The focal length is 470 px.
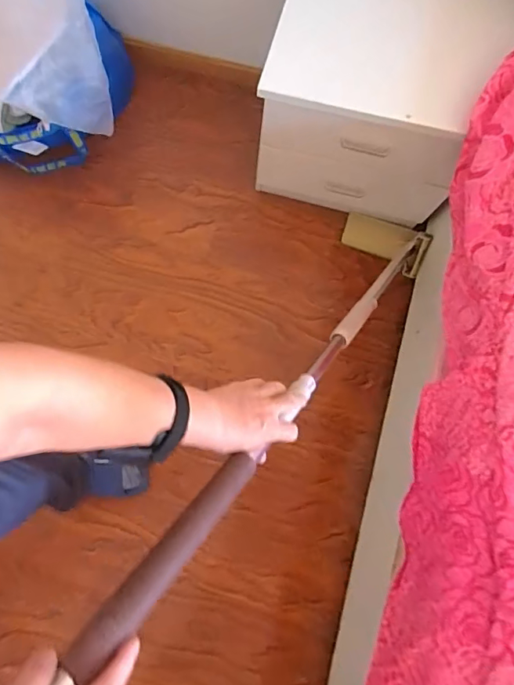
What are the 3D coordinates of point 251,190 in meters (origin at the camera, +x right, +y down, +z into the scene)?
(-0.018, -0.438, 1.284)

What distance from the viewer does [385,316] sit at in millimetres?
1233

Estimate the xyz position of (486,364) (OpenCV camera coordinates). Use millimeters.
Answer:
(330, 22, 746)

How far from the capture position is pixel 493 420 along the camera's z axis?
2.378 ft

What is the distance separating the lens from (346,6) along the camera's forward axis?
0.92 meters

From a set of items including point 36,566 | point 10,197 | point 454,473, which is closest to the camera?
point 454,473

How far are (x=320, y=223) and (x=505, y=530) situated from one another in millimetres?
846

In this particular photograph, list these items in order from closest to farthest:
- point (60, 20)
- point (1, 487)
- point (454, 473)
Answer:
1. point (1, 487)
2. point (454, 473)
3. point (60, 20)

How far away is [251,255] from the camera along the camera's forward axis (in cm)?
127.1

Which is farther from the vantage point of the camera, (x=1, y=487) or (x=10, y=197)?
(x=10, y=197)

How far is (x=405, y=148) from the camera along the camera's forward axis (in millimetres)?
906

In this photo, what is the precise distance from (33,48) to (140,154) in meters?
0.42

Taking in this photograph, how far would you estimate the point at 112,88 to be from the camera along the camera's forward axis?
1185 millimetres

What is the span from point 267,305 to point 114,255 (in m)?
0.44

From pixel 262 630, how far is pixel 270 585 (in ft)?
0.30

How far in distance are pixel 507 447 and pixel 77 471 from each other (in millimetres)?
880

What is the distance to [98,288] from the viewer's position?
46.88 inches

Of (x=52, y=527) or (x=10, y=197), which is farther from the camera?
(x=10, y=197)

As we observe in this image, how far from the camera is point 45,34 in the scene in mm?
911

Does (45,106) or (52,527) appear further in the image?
(52,527)

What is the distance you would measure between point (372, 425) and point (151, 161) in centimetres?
93.0

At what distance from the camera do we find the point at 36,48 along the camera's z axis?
0.92 metres

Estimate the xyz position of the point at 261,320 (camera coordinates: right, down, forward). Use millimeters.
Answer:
(6, -67, 1249)
